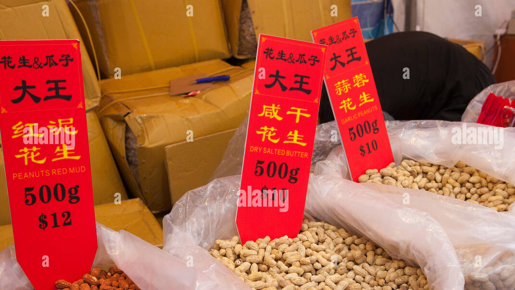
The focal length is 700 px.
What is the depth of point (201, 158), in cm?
158.5
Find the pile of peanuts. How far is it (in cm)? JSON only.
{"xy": [324, 272], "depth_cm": 117.5}
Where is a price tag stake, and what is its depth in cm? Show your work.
Pixel: (45, 158)
Edges: (32, 41), (51, 289)
Apparent size = sqrt((51 - 32)**2 + (289 - 41)**2) = 249 px
Real size ~ 38.3 cm
Distance from the camera = focal length * real size / apparent size = 700 * 38.3 / 249 = 107.7 cm
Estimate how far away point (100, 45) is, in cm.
173.6
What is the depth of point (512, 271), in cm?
109.6
